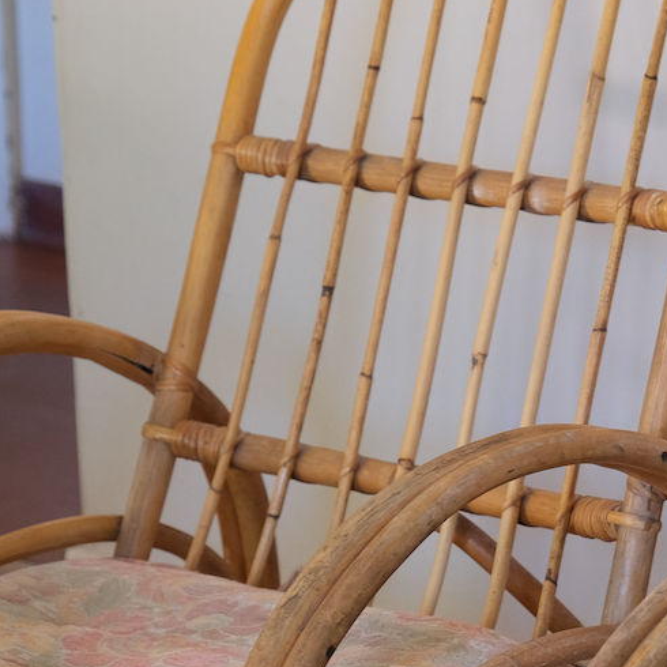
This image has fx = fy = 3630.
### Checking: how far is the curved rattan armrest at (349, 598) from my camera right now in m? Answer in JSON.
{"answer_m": 2.37}

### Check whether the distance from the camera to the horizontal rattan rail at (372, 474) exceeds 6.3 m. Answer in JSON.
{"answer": false}

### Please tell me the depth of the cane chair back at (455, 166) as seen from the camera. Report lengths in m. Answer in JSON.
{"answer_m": 2.95}

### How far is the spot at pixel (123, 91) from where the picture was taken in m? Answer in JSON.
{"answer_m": 3.58}

